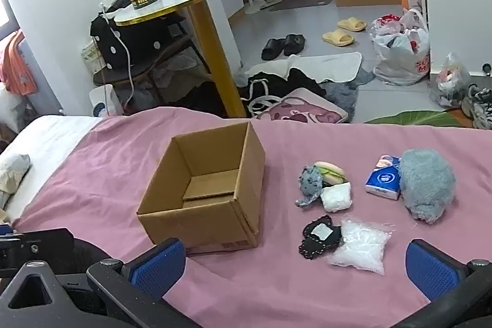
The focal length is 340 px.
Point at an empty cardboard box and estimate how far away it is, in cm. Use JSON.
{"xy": [206, 190], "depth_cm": 57.8}
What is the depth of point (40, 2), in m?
1.137
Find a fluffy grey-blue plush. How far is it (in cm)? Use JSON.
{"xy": [426, 188], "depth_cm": 41.1}
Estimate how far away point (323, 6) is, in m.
2.594
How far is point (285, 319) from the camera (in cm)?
35.5
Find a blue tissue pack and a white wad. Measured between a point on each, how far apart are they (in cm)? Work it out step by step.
Blue tissue pack: at (384, 178), depth ≈ 48.8 cm
White wad: at (336, 197), depth ≈ 47.7 cm
Offset in the image plane ≈ 7.8 cm
Depth offset = 48.8 − 47.7 = 1.1 cm
Straight-line distance = √(offset in the image plane² + depth offset²) = √(7.8² + 1.1²) = 7.9 cm
